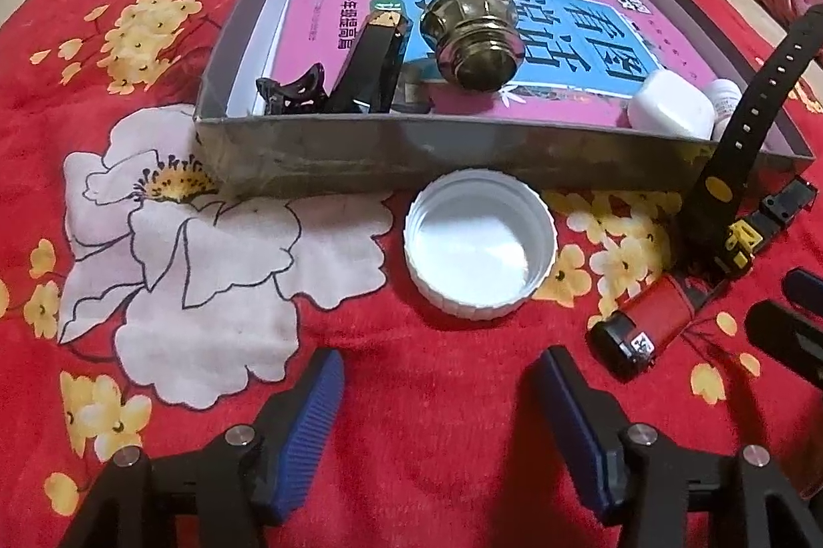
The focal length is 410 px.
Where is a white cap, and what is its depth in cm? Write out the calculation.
Position in the image: (480, 234)
Endpoints: (424, 188), (530, 294)
Apparent span = sqrt((530 - 424)^2 + (294 - 188)^2) = 150 px
True span ≈ 4.9 cm
Distance = focal length * true span / apparent span = 410 * 4.9 / 150 = 13.4 cm
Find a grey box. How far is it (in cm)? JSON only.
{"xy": [290, 155], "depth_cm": 12.1}
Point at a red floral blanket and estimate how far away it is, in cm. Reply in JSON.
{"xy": [101, 300], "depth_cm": 9.6}
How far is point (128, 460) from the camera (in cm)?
5.8
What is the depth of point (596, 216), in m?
0.159
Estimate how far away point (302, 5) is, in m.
0.189
